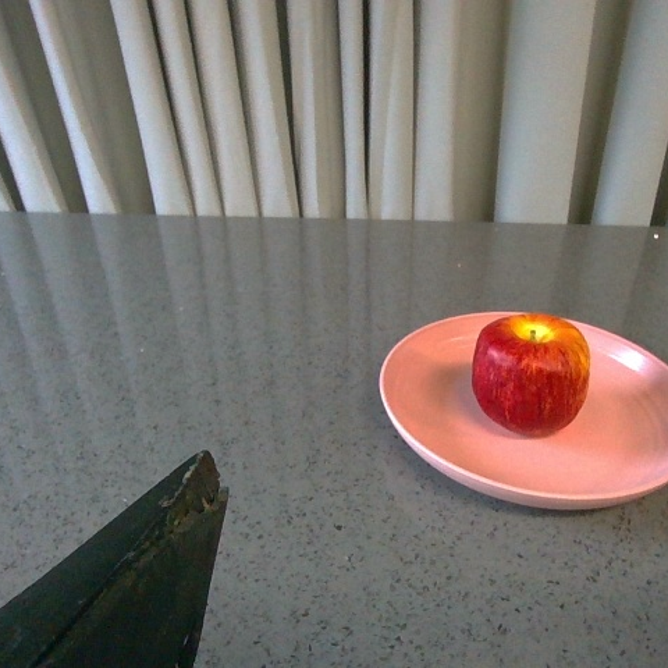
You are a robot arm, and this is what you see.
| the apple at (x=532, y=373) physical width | 2.6 inches |
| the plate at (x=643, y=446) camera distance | 12.9 inches |
